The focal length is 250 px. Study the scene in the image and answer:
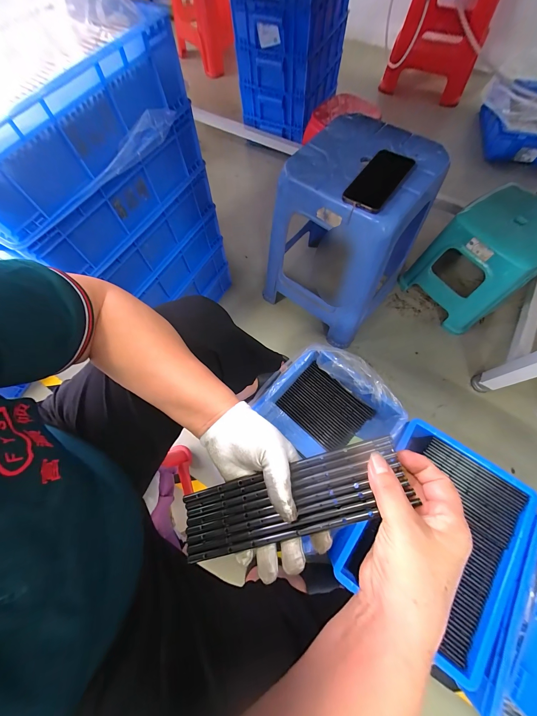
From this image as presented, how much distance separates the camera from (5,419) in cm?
18.1

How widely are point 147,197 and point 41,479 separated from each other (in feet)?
1.662

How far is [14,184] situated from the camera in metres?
0.329

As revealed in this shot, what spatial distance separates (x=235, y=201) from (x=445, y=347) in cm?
94.9

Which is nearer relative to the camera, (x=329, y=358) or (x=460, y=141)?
(x=329, y=358)

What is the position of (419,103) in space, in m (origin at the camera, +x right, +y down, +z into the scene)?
(0.744, -1.251, 1.254)

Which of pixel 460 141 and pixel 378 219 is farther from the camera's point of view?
pixel 460 141

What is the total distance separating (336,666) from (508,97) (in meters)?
1.858

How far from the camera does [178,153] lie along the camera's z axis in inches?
19.55

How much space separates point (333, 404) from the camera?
74.0 cm

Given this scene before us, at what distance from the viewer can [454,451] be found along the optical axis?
2.017 ft

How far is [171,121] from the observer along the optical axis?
1.487 ft

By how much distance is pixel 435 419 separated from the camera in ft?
2.419

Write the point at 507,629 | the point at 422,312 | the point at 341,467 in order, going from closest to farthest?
the point at 341,467 < the point at 507,629 < the point at 422,312

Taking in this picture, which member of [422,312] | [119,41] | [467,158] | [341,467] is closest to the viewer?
[341,467]

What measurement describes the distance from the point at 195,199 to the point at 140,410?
49.5 centimetres

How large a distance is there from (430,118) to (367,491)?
6.046 ft

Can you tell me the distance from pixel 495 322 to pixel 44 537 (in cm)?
113.3

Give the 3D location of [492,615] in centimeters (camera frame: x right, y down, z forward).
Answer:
(46.7, 53.6, 53.1)

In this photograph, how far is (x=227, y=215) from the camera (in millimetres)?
1045

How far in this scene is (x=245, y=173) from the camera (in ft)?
3.335

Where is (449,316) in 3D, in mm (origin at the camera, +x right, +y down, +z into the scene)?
(571, -130, 804)

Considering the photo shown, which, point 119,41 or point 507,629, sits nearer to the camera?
point 119,41
